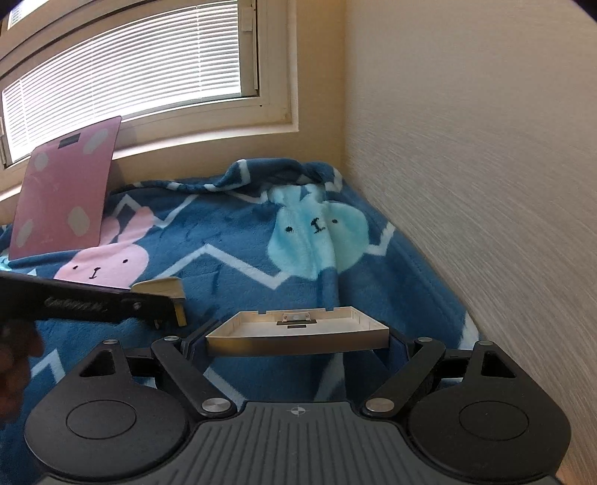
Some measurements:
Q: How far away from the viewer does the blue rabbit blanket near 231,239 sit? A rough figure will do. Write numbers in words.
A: Three hundred thirty-five millimetres.
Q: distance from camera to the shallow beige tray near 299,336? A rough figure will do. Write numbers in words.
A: One hundred eight millimetres.
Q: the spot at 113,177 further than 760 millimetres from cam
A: No.
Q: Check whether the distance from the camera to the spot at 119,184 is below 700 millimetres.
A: Yes.
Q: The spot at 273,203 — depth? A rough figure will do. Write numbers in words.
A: Three hundred sixty-nine millimetres.
